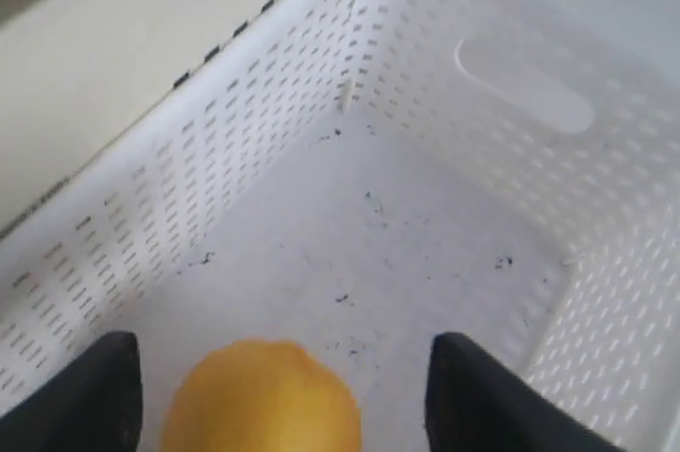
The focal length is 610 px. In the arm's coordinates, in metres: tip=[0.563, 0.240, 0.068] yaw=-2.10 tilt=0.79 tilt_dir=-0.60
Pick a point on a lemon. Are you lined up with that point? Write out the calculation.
Lemon: at (261, 441)
Where the gripper would land if lowered vertically: (268, 406)
Gap right in the image ≈ -0.002 m
Gap up in the image ≈ -0.008 m
Image right, in the arm's axes = (cos(yaw), sin(yaw)) = (cos(-2.10), sin(-2.10)) = (-0.505, -0.863)
Image up, in the arm's axes = (-sin(yaw), cos(yaw)) = (0.863, -0.505)
Move = gap right * image right + gap up * image up = -0.002 * (-0.505, -0.863) + (-0.008) * (0.863, -0.505) = (-0.006, 0.006) m
Target = tip + move = (0.563, 0.240) + (-0.006, 0.006) = (0.557, 0.246) m
Distance to move = sqrt((-0.006)^2 + 0.006^2) = 0.008 m
Lined up (within 0.02 m)? 0.008 < 0.02, so yes
